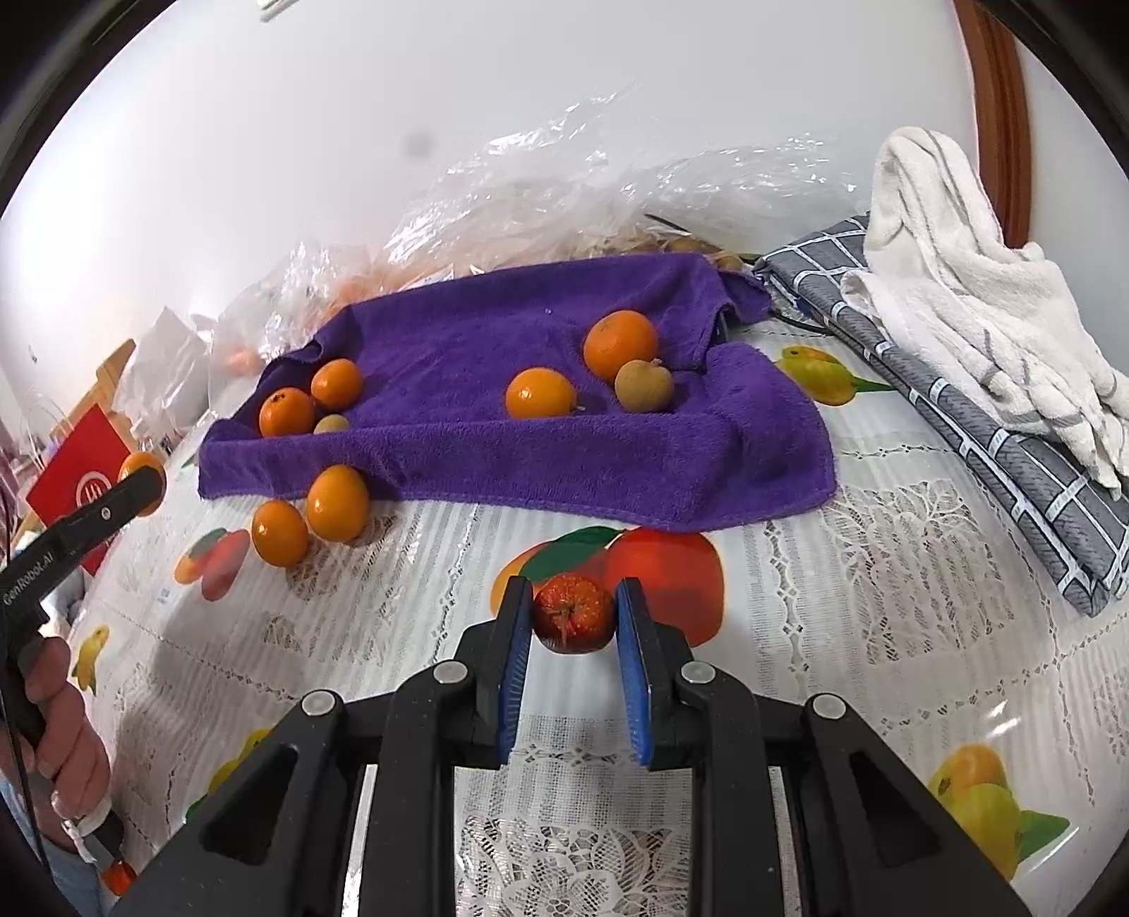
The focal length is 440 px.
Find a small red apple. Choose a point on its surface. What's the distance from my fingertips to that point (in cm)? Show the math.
Where the fingertips would meet: pixel (576, 599), depth ≈ 12.9 cm
Small red apple: pixel (574, 609), depth ≈ 10.8 cm
Ahead = object depth − fingertip depth = 10.8 − 12.9 = -2.1 cm
Right of the fingertips ≈ -0.1 cm
Down from the fingertips ≈ -0.3 cm
Straight-line distance = √(ahead² + right² + down²) = √((-2.1)² + (-0.1)² + (-0.3)²) = 2.1 cm
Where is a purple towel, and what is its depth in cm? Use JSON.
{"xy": [742, 450], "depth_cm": 14.8}
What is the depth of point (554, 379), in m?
0.20
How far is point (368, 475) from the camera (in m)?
0.20
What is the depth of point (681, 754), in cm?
6.3
